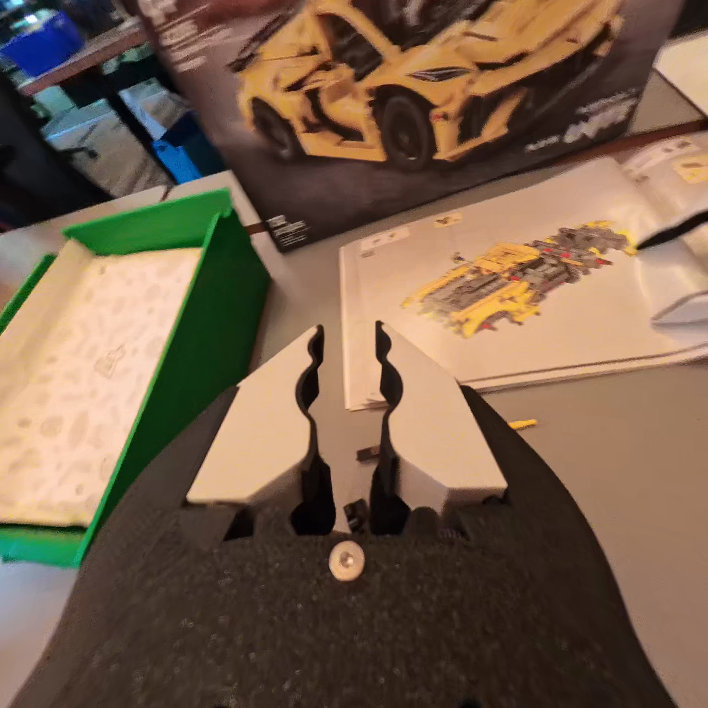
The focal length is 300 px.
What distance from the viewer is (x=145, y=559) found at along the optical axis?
0.053 metres

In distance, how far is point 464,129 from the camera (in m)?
0.274

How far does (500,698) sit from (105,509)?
0.612 ft

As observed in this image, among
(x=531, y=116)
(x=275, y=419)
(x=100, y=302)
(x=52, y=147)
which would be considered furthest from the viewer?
(x=52, y=147)

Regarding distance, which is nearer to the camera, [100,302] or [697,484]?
[697,484]

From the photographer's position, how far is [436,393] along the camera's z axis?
0.299 ft

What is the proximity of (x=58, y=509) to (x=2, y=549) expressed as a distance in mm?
35

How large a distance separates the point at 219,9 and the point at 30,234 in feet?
2.260

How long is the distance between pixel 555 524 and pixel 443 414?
1.32 inches

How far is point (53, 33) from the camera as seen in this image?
4.009ft

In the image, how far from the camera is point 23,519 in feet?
0.770

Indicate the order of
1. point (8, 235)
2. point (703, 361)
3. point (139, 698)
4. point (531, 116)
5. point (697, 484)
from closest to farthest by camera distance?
point (139, 698)
point (697, 484)
point (703, 361)
point (531, 116)
point (8, 235)

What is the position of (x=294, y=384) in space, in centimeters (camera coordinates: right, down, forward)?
(-1.9, 1.0, 9.5)

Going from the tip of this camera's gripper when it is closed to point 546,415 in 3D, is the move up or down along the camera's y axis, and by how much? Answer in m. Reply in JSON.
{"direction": "down", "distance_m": 0.057}

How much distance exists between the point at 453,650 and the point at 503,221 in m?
0.316

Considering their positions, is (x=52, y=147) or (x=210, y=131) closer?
(x=210, y=131)

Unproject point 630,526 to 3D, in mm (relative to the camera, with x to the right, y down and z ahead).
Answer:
(156, 97, 168)

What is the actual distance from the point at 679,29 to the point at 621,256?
7.230 feet

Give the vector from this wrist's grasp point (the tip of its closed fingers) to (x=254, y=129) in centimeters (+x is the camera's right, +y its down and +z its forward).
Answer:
(-8.4, -17.6, 10.0)

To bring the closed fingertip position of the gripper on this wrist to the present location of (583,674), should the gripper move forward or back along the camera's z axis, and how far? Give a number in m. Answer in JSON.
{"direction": "back", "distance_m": 0.114}

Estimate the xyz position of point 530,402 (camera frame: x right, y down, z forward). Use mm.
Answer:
(126, 35, 212)

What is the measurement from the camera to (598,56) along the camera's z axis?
244mm

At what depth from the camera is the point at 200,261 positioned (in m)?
0.224

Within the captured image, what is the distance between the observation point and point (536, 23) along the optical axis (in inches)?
8.74

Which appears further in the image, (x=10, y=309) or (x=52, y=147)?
(x=52, y=147)

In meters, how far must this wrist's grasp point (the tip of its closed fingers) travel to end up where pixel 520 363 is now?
0.141

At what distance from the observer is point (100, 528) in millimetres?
148
